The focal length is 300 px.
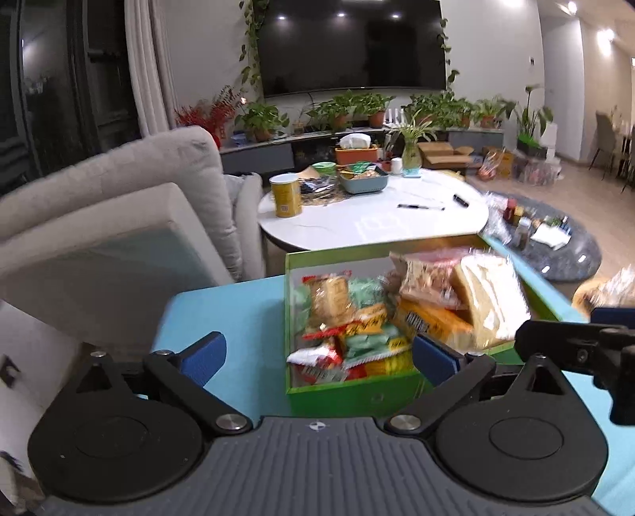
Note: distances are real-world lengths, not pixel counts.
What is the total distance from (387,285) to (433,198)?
704 millimetres

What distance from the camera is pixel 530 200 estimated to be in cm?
102.1

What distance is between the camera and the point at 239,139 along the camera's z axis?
2.112 meters

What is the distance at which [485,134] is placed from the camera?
2.172 meters

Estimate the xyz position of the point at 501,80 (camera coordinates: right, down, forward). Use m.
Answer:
(1.798, -1.816, 2.067)

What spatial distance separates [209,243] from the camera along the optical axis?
0.497 m

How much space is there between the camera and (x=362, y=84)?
2.044 metres

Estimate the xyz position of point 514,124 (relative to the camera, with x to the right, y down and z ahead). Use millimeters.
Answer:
(1933, -1383, 2196)

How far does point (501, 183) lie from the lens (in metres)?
2.108

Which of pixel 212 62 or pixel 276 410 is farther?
pixel 212 62

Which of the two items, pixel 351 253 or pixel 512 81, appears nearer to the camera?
pixel 351 253

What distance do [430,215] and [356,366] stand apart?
660 mm

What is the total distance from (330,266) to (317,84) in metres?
2.160

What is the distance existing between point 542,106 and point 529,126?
1.810 ft

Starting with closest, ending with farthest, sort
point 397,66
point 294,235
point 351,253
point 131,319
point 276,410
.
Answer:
point 276,410
point 351,253
point 131,319
point 294,235
point 397,66

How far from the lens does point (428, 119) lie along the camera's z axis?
213.0 centimetres

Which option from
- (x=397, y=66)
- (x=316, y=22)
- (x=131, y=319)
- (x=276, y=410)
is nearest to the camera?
(x=276, y=410)

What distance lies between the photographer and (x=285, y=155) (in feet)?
6.979

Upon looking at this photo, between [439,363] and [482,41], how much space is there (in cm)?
312.6

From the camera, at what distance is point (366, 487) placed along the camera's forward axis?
41 mm

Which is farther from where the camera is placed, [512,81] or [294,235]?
[512,81]

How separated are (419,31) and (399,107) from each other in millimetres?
755

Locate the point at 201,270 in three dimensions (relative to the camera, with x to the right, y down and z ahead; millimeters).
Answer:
(-184, 6, 449)
